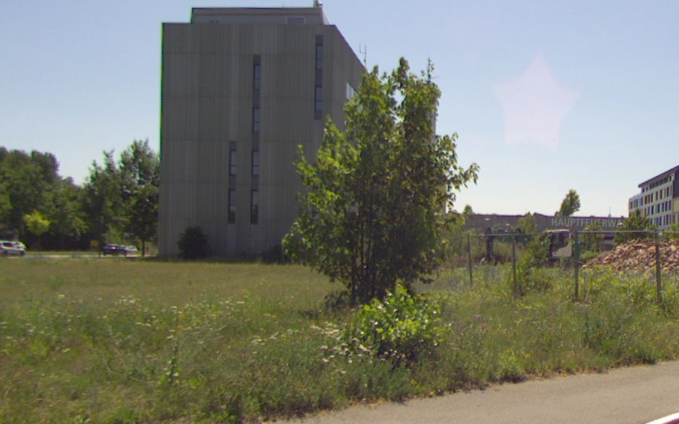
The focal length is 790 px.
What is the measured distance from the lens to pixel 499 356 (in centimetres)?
923

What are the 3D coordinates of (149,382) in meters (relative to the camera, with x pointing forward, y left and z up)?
(8.05, 1.81, -1.59)

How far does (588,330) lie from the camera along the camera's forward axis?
10565mm

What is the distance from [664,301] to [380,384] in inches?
392

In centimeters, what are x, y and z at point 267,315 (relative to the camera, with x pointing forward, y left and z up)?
(1304, 112, -160)

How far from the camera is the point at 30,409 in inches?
269

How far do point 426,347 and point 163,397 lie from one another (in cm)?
300

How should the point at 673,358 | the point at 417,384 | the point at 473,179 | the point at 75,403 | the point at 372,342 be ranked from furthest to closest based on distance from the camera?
1. the point at 473,179
2. the point at 673,358
3. the point at 372,342
4. the point at 417,384
5. the point at 75,403

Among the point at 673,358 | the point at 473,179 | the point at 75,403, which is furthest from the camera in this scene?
the point at 473,179

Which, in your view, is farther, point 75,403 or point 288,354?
point 288,354

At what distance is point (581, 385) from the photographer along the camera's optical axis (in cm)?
862

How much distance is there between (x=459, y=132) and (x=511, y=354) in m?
8.19

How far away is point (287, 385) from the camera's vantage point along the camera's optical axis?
7677 mm

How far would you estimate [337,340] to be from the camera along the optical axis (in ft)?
30.7

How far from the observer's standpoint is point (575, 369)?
9580 millimetres

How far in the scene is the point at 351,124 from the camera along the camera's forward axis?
57.5 ft

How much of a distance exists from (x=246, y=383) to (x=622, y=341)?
5.70 metres

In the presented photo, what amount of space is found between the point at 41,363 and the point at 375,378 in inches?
137

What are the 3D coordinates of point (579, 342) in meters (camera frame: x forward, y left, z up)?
(10.66, -3.34, -1.75)

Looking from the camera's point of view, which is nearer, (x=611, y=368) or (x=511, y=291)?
(x=611, y=368)

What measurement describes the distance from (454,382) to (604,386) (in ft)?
5.81

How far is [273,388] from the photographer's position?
762 centimetres
